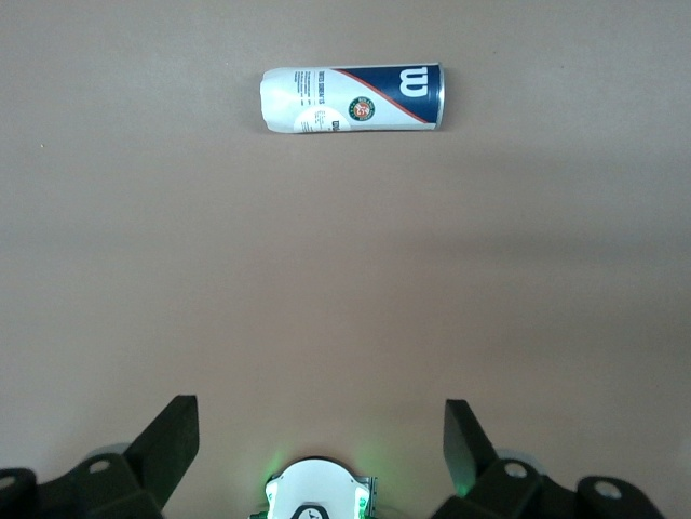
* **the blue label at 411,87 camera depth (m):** 0.47
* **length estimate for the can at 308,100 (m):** 0.21
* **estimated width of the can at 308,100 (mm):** 70
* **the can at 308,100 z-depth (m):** 0.48
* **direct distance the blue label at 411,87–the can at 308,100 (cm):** 12
